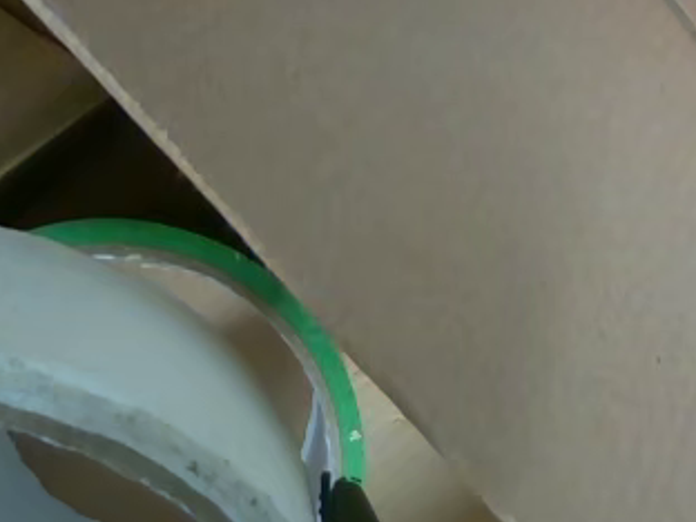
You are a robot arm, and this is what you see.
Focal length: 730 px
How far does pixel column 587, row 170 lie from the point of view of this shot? The depth is 11.4 centimetres.
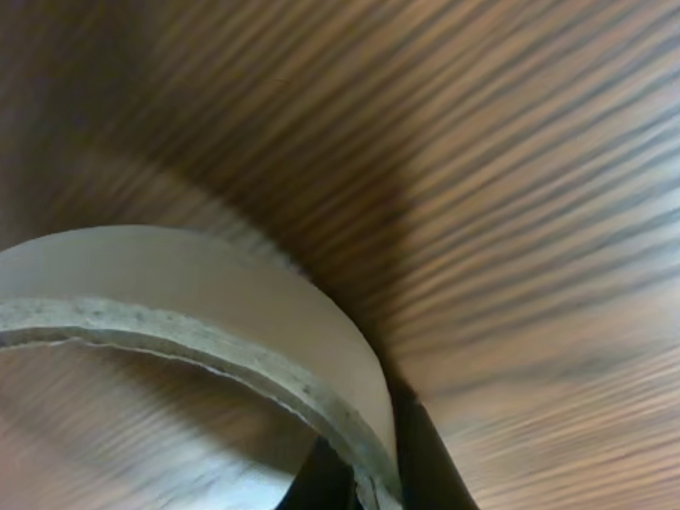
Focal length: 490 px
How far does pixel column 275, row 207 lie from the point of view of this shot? The depth is 8.2 centimetres.
